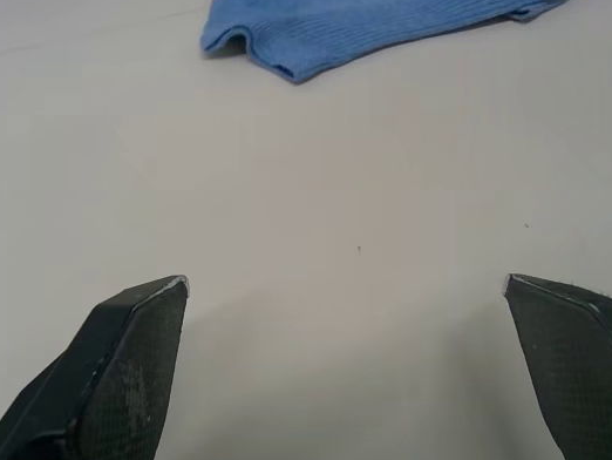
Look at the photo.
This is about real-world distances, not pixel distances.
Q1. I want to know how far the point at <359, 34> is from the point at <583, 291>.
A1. 18.9 cm.

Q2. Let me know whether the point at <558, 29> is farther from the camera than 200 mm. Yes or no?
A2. Yes.

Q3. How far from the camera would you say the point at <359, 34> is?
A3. 23.4 cm.

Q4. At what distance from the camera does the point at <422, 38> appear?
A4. 23.9 cm.

